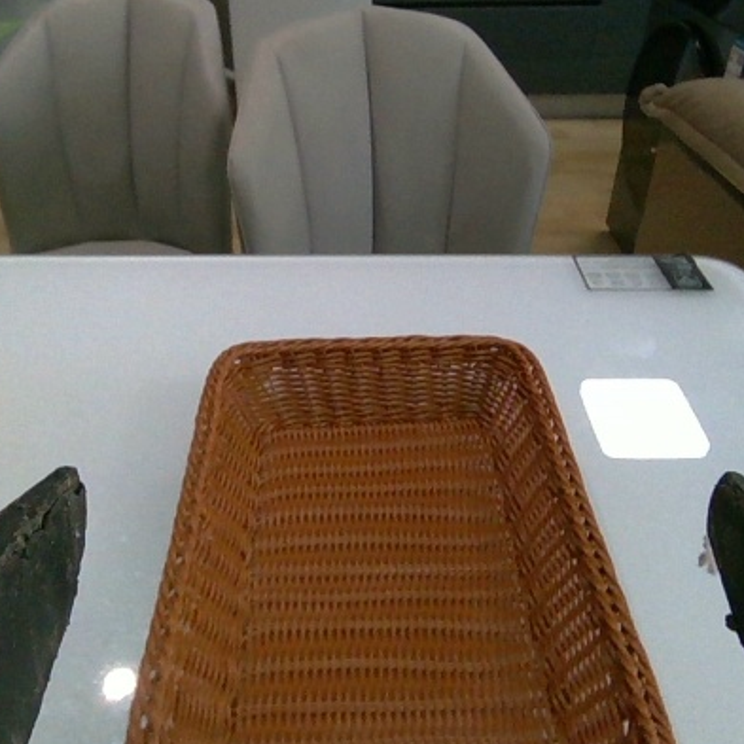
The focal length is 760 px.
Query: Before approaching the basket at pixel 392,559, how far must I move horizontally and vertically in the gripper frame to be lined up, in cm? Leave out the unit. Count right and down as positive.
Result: (2.8, 30.4)
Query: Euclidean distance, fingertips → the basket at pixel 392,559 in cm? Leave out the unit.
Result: 40.6
